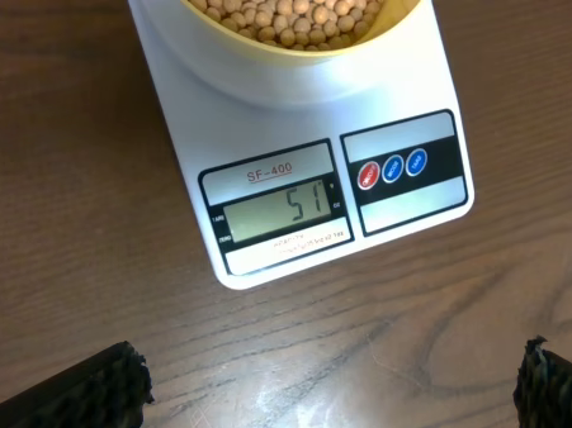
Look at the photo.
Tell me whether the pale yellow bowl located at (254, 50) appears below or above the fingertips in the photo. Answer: The pale yellow bowl located at (254, 50) appears above the fingertips in the photo.
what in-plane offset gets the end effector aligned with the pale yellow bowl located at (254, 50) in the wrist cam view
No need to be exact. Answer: To line the gripper up with the pale yellow bowl, it should move 0.03 m left and 0.06 m up.
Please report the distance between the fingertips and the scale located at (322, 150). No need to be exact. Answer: The distance separating the scale from the fingertips is 0.14 m.
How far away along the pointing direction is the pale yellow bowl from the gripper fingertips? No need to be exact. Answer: Projected onto the approach axis, the distance from the fingertips to the pale yellow bowl comes to 0.09 m.
